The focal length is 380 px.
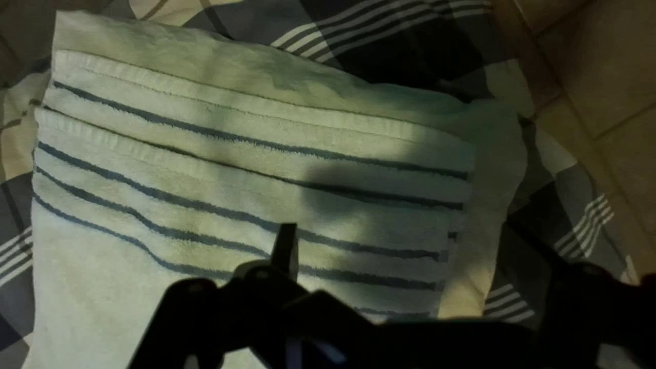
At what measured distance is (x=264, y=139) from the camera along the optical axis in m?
0.29

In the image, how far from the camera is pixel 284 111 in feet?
0.95

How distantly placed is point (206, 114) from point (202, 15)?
0.13 metres

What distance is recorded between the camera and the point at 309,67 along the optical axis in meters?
0.32

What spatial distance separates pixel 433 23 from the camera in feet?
1.23

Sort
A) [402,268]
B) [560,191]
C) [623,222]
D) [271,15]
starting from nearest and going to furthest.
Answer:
1. [402,268]
2. [271,15]
3. [560,191]
4. [623,222]

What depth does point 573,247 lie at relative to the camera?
41.3 cm

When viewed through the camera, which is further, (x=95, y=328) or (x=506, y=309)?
(x=506, y=309)

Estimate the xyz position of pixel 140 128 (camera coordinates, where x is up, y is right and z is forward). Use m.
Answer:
(0.046, -0.150, 0.298)

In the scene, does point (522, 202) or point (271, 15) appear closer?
point (271, 15)

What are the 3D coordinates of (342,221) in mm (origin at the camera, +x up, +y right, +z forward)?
(-26, 10, 275)

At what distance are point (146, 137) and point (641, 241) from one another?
4.185 ft

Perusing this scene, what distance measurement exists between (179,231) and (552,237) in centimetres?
37.0

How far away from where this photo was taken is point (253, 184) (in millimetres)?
281

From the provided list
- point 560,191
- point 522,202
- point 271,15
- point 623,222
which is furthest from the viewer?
point 623,222

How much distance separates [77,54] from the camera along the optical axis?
32.5 cm

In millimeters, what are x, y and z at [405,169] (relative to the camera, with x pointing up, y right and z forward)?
(13, 58, 288)

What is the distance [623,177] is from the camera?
1013mm

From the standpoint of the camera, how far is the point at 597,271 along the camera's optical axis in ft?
0.38

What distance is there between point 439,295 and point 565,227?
0.21 meters

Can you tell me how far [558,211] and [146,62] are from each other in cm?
43.2

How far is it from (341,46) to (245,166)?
14.5 cm

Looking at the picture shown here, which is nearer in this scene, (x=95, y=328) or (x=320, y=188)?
(x=320, y=188)
